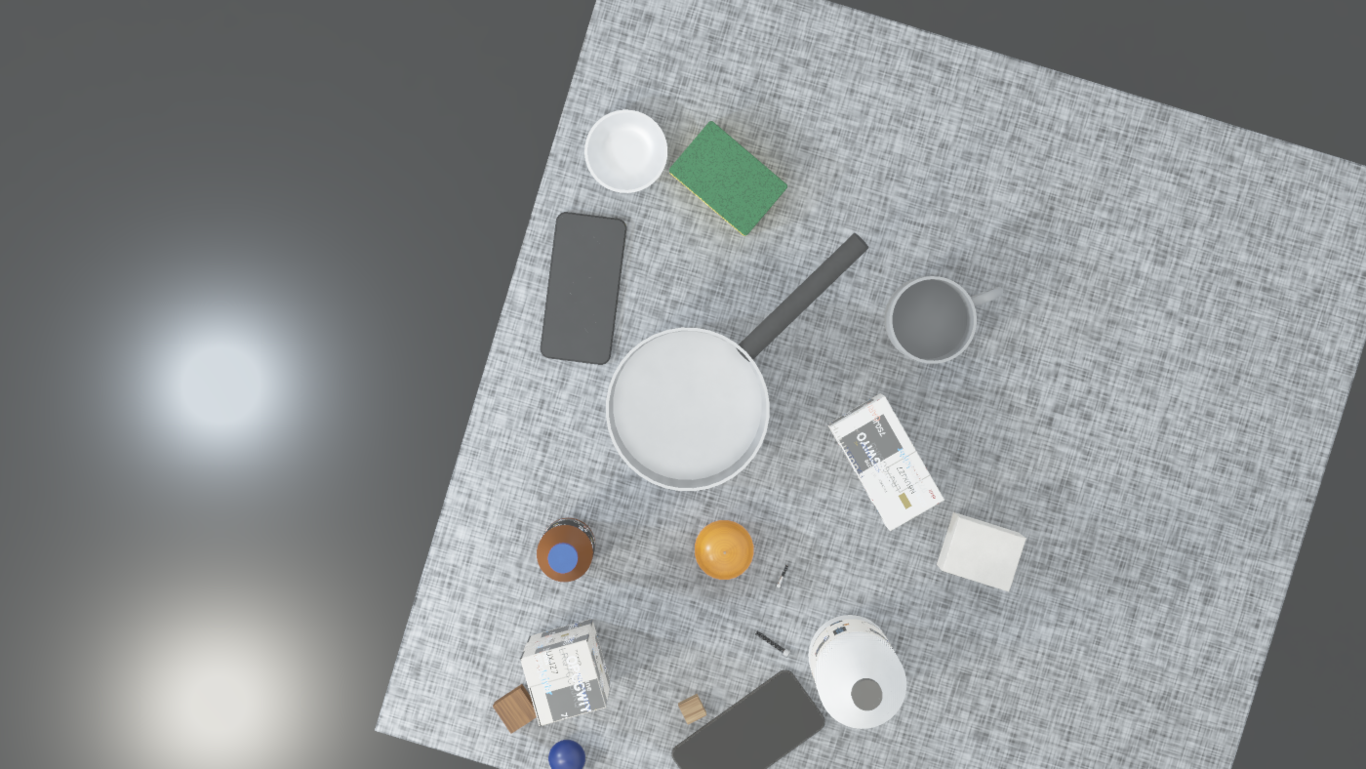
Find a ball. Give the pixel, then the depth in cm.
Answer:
[567, 755], 325.8 cm

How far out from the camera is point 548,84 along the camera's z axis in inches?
154.47

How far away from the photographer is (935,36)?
327.0 cm

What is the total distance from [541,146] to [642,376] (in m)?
0.725

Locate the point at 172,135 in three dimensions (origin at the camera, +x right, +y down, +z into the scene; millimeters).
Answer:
(-652, -318, 3925)

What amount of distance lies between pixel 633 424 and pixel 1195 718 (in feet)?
2.229

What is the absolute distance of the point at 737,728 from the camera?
3288 millimetres

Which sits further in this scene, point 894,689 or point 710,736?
point 710,736

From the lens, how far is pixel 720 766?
10.792ft

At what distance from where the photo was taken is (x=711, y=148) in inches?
127.36

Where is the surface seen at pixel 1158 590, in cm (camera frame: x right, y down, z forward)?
(50.9, 22.1, 329.1)

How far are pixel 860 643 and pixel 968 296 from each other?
15.66 inches

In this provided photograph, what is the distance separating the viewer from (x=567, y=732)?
3296 mm

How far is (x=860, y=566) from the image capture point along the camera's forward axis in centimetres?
329.0

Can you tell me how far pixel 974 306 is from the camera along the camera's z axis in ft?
10.508

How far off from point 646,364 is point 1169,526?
585mm

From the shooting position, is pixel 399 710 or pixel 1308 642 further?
pixel 1308 642

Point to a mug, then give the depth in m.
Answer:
[933, 318], 3.277 m
